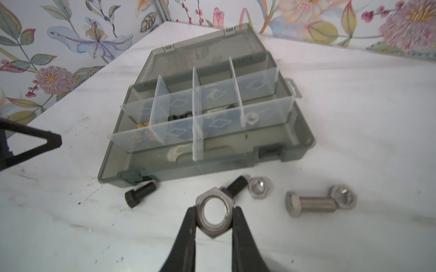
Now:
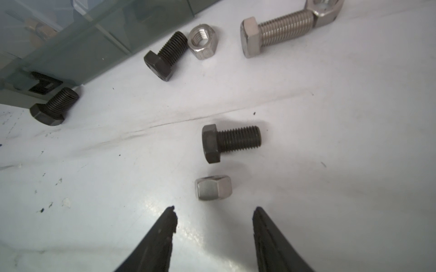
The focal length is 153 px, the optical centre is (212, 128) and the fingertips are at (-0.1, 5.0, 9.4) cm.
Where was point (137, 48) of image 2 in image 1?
[210, 172]
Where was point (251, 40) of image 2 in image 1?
[296, 210]
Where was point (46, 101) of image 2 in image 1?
[136, 189]
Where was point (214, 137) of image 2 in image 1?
out of view
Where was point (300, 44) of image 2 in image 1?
[327, 217]
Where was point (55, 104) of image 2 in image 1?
[140, 192]
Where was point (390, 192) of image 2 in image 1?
out of view
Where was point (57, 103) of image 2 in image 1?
[142, 192]
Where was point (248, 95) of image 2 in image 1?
[288, 243]
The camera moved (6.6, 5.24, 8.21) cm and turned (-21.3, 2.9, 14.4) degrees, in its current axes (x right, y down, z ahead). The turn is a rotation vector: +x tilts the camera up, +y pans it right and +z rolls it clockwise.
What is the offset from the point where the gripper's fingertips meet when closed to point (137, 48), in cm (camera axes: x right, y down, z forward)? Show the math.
Match in image 1: (210, 172)
Lens distortion: small
Corrected for the turn = (210, 172) rotated by (21.3, -2.9, -14.4) degrees = (206, 115)
Disparity in x = 206 - 137 = 69 px
Pixels from centre = 206 - 212 = -6 px
Depth = (focal length · move right - pixels from centre · move ahead) / disparity = (153 · 6.6 - (-6) · 8.21) / 69 = (1009.8 - (-49.26)) / 69 = 1059.06 / 69 = 15.3 cm
Right of the camera ≈ -7.5 cm
Down from the camera ≈ -7.6 cm
From the fingertips = (right, down, depth) - fingertips = (-7.5, -7.6, 15.3) - (-0.1, 5.0, 9.4) = (-7.4, -12.6, 5.9) cm
Between the fingers? no
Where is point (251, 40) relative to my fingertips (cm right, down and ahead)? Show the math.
Match in image 1: (296, 210)
Lens distortion: small, but non-square pixels can throw off triangulation
Depth by eye ≈ 10.7 cm
Right of the camera ≈ 2.8 cm
Down from the camera ≈ -5.7 cm
From the fingertips = (right, down, depth) - fingertips = (2.8, -5.7, 10.7) - (-0.1, 5.0, 9.4) = (2.9, -10.7, 1.3) cm
Between the fingers? no
